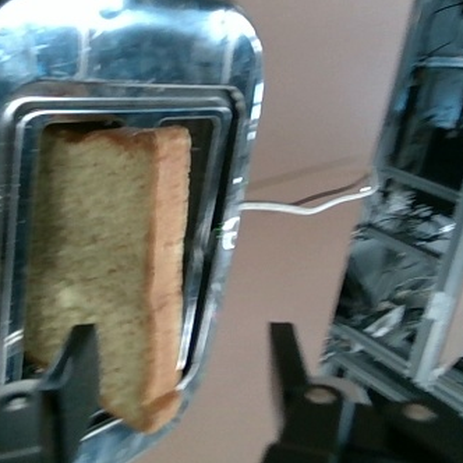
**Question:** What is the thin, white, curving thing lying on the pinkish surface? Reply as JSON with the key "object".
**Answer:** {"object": "cable"}

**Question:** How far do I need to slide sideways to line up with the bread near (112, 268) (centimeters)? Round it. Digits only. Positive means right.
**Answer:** -3

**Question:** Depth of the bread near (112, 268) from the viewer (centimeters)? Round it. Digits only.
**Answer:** 19

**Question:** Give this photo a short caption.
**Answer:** Slice of bread in a shiny metal toaster

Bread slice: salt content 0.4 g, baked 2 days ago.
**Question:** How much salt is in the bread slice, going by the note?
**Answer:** The bread slice contains 0.4 g of salt.

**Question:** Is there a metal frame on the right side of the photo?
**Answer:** Yes, there is.

